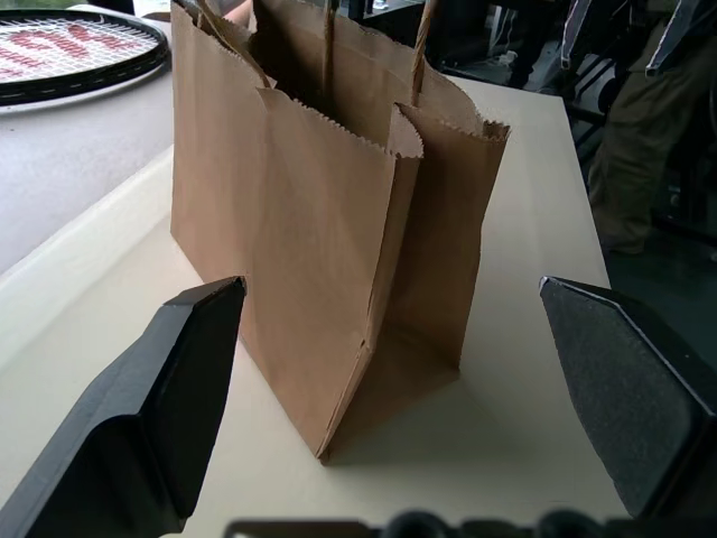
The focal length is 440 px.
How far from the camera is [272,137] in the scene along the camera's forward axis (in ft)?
0.550

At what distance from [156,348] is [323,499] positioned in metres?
0.145

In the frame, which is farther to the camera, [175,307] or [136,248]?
[136,248]

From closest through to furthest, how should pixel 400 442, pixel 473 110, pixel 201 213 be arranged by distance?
pixel 473 110 < pixel 400 442 < pixel 201 213

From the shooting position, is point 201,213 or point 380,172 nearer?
point 380,172

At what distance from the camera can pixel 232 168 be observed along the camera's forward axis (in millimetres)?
204

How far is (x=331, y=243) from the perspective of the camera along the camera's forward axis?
15.5 cm

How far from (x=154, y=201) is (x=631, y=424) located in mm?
342

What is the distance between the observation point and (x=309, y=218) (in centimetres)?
16.1

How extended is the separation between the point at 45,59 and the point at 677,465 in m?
0.628

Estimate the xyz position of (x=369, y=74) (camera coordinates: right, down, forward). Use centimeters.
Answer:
(0.4, -8.5, 19.3)

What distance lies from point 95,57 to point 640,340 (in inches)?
24.03

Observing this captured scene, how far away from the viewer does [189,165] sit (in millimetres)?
248

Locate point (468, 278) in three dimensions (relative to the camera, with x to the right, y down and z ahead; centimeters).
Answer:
(4.6, 0.4, 18.8)

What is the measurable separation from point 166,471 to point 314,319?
0.113 m

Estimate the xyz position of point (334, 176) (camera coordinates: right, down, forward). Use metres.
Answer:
(-0.008, -0.030, 0.143)

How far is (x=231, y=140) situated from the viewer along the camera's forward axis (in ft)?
0.648

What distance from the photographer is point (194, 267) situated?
0.281m

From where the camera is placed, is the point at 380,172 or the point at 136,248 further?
the point at 136,248

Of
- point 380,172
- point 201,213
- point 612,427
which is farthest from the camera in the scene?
point 201,213

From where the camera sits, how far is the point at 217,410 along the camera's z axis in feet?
0.279

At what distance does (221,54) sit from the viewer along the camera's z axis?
0.620 ft

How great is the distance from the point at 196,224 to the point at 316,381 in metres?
0.131
